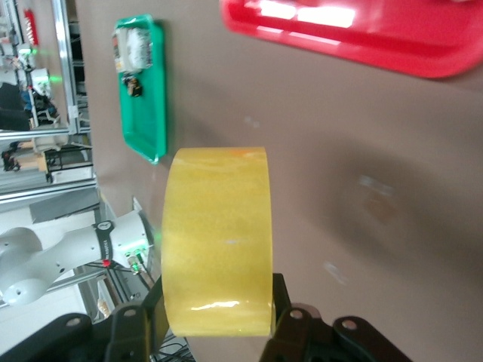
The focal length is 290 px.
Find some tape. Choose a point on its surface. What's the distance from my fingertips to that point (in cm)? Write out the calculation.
Where the fingertips would meet: pixel (224, 288), depth ≈ 16.4 cm
Tape: pixel (219, 241), depth ≈ 12.4 cm
Ahead = object depth - fingertip depth = 12.4 - 16.4 = -4.0 cm
Right of the fingertips ≈ 0.1 cm
Down from the fingertips ≈ -3.4 cm
Straight-line distance = √(ahead² + right² + down²) = √((-4.0)² + 0.1² + (-3.4)²) = 5.3 cm
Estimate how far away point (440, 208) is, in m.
0.263
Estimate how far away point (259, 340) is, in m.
0.546
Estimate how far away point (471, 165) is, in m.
0.239
